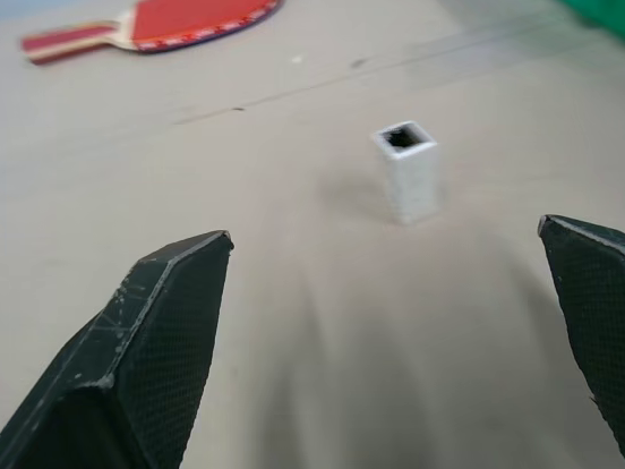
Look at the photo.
true width of the coupler: 1.8cm.
the coupler size along longest axis: 3.7cm.
